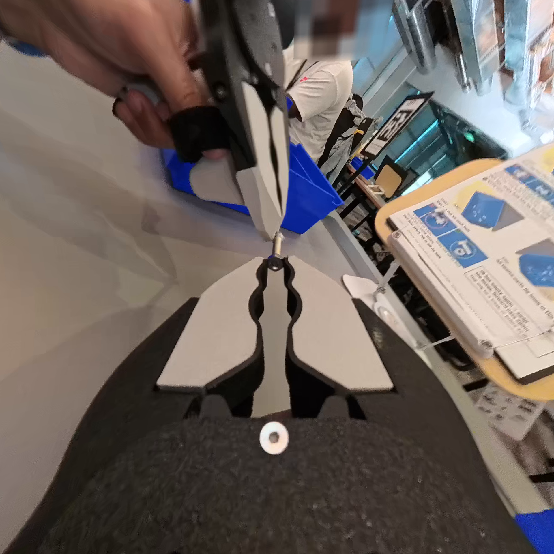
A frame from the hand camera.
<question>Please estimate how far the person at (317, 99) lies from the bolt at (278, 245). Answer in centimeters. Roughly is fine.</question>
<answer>124 centimeters.</answer>
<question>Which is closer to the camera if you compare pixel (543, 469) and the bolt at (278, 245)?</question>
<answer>The bolt at (278, 245).</answer>
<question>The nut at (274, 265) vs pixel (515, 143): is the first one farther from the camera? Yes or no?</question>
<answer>No.</answer>
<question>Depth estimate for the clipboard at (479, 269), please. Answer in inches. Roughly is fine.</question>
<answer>13 inches.</answer>
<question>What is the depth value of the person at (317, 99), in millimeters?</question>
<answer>1087 millimeters.</answer>
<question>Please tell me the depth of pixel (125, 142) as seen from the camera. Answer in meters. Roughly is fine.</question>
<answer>0.30 meters.</answer>
